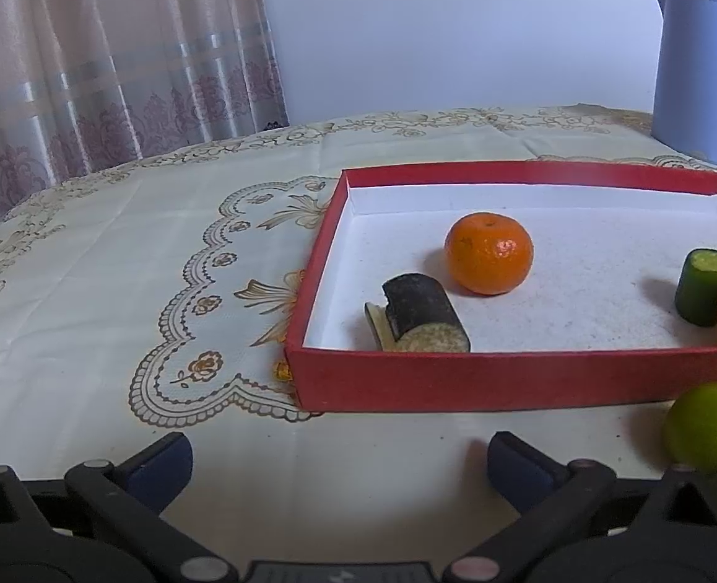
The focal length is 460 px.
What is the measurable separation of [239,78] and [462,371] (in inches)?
47.94

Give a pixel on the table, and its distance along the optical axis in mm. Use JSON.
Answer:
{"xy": [106, 279], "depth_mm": 295}

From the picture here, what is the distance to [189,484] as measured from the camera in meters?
0.152

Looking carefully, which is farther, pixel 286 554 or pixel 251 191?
pixel 251 191

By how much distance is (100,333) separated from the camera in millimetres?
240

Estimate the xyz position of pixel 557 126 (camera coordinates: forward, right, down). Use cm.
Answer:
(49.6, 23.9, -20.1)

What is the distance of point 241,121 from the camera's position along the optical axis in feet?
3.812

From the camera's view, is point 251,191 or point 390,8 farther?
point 390,8

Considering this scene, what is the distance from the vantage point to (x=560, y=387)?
0.502 feet

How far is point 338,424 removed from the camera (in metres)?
0.170

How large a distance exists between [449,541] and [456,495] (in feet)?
0.057

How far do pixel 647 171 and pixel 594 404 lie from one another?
0.213 metres

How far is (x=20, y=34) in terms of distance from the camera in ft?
1.800

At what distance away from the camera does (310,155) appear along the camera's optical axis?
45.2 centimetres

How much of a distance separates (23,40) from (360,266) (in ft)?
2.584

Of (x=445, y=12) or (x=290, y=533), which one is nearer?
(x=290, y=533)

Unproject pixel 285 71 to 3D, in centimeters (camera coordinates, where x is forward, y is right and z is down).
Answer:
(118.7, -20.0, -62.2)

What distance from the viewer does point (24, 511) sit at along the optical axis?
6.2cm
